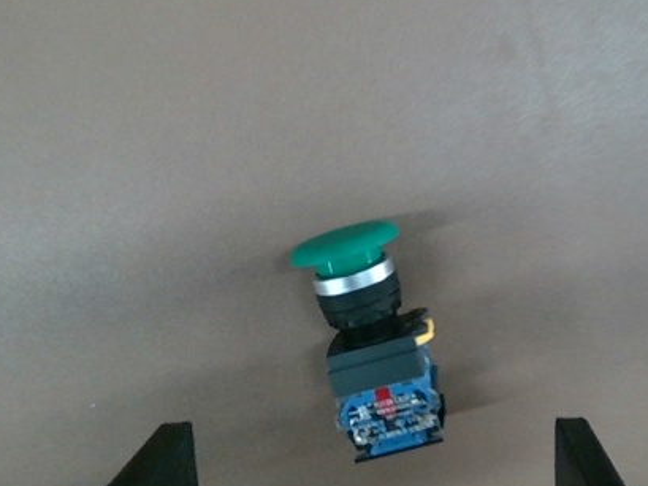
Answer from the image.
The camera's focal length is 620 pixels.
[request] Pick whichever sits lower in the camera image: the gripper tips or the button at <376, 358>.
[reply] The gripper tips.
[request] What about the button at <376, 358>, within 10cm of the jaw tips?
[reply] Yep.
